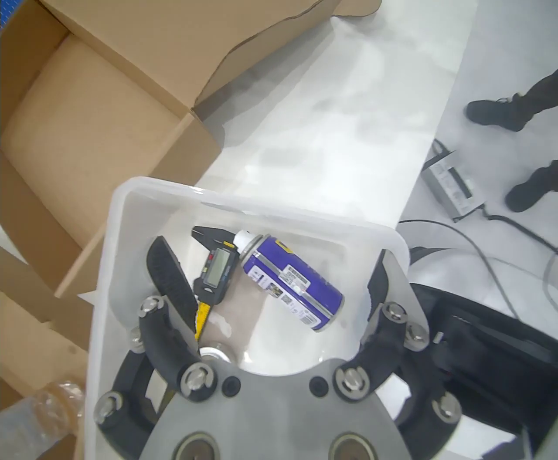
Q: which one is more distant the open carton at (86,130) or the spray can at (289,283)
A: Checking the open carton at (86,130) against the spray can at (289,283), the farther from the camera turns out to be the open carton.
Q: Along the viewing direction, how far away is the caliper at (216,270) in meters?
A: In this image, the depth of the caliper at (216,270) is roughly 0.215 m.
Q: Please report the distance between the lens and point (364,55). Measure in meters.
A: The z-distance from the camera to point (364,55) is 0.218 m.
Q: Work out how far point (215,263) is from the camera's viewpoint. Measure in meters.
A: Point (215,263) is at a depth of 0.215 m.
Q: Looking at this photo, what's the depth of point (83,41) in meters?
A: The camera is separated from point (83,41) by 0.251 m.
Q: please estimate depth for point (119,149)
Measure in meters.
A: The depth at point (119,149) is 0.245 m.
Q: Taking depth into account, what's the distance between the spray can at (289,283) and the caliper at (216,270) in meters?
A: The direct distance between the spray can at (289,283) and the caliper at (216,270) works out to 0.083 m.
